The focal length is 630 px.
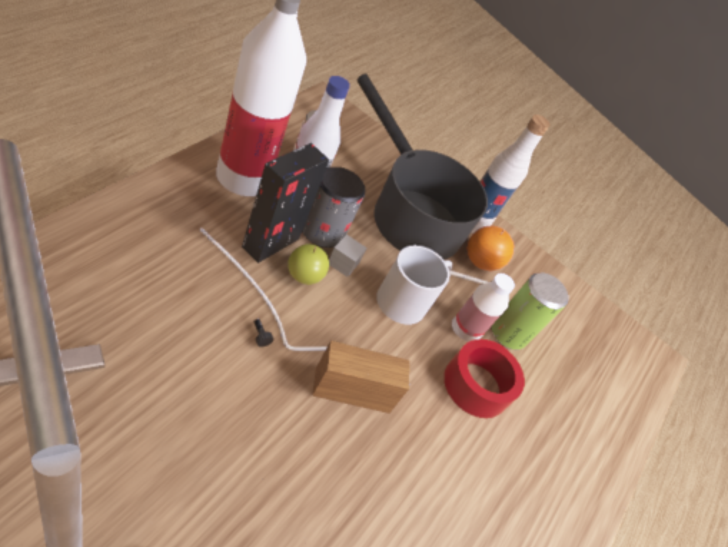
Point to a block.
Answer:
[346,255]

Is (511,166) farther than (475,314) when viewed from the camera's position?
Yes

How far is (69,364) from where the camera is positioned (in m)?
0.734

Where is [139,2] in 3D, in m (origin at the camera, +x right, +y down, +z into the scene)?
(-0.839, -1.011, 2.423)

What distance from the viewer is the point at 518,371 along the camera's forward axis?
0.916 metres

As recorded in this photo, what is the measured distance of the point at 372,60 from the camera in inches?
107.08

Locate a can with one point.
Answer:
[333, 206]

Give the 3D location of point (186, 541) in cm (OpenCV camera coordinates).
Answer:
(-19.1, 29.0, 66.4)

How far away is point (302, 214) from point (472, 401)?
1.197ft

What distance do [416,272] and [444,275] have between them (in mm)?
57

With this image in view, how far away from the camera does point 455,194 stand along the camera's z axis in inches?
44.91

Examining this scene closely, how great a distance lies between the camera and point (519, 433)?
908 mm

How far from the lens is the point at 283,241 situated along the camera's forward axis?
3.141ft

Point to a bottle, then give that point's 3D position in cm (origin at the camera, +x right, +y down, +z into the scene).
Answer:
[509,169], at (23.8, -16.8, 105.2)

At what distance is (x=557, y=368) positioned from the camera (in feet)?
3.325

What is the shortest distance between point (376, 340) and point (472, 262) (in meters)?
0.261

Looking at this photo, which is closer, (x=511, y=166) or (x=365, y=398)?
(x=365, y=398)

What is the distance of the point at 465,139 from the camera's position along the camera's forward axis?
101.75 inches

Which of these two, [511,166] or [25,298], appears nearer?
[25,298]

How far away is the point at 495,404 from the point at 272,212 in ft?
1.325
